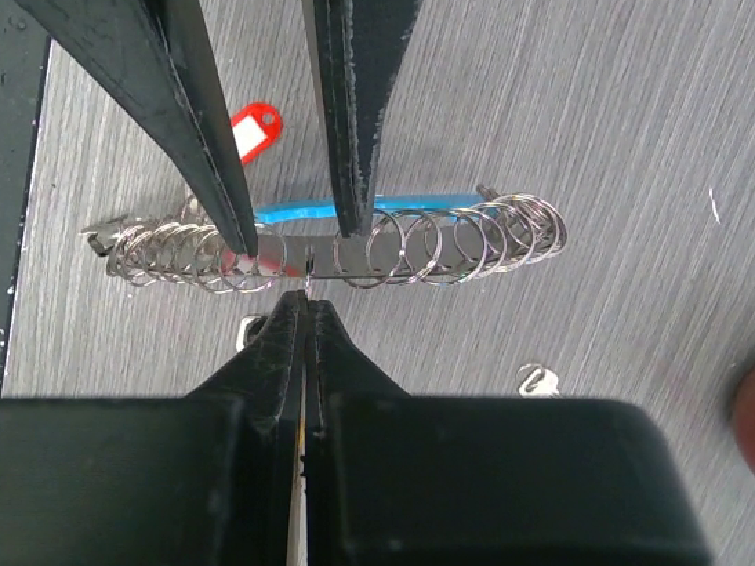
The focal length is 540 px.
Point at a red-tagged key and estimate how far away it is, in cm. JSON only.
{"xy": [256, 126], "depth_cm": 27.2}
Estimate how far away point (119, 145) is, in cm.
26.9
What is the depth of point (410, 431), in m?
0.033
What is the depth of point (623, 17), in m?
0.280
